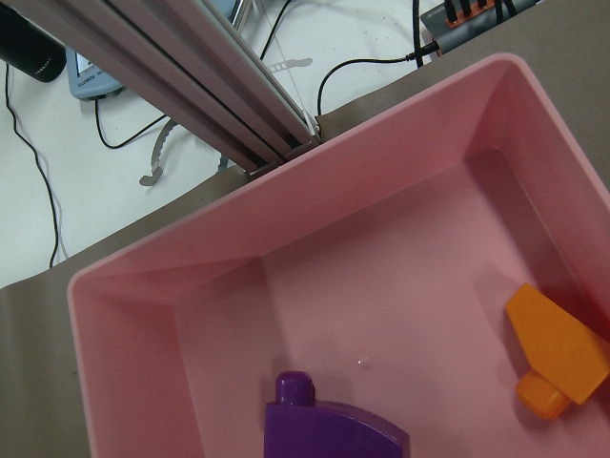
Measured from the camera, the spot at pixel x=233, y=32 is 25.5 cm away.
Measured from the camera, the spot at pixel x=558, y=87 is 31.6 cm away.
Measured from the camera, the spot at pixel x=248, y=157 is 35.0 cm away.
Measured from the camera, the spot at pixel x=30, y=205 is 66.6 cm away.
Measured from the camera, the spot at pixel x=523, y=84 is 23.0 cm away.
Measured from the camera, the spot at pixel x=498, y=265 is 30.3 cm away.
